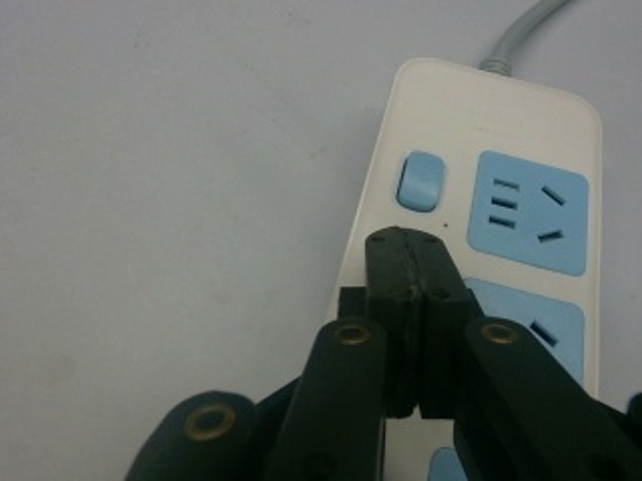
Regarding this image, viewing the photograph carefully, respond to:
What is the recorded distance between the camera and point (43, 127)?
0.545 ft

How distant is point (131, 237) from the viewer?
14.9cm

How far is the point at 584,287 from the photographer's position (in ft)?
0.363

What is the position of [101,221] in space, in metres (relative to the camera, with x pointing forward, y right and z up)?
(0.152, -0.072, 0.006)

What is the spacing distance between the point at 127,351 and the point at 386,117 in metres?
0.105

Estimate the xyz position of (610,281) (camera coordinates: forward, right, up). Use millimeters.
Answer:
(143, 101, -14)

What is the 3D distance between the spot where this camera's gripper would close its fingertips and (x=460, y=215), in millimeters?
25

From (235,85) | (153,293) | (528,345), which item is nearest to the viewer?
(528,345)

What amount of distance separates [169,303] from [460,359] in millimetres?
99

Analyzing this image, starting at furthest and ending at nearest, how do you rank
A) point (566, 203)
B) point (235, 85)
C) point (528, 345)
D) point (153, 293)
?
point (235, 85), point (153, 293), point (566, 203), point (528, 345)

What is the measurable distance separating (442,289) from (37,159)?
152mm

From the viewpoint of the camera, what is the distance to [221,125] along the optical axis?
167 millimetres

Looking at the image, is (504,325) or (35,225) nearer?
(504,325)

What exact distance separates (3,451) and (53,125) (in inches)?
4.23

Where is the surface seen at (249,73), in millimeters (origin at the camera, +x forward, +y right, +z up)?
(177, -28, 67)

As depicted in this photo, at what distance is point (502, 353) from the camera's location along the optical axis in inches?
2.49

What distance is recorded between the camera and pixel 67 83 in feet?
0.572

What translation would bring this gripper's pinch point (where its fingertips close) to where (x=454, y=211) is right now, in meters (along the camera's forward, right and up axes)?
(0.009, 0.018, 0.015)

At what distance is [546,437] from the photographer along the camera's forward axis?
48mm

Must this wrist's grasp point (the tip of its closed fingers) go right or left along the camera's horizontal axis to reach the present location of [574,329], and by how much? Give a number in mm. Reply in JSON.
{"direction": "right", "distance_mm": 46}

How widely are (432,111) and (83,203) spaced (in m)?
0.120

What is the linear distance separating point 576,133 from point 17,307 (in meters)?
0.181

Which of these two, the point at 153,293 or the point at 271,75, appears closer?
the point at 153,293

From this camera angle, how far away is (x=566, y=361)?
0.103 meters

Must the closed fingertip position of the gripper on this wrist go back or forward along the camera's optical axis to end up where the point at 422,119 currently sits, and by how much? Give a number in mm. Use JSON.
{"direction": "forward", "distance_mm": 22}

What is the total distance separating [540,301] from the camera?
0.359 feet

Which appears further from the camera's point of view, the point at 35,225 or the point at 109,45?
the point at 109,45
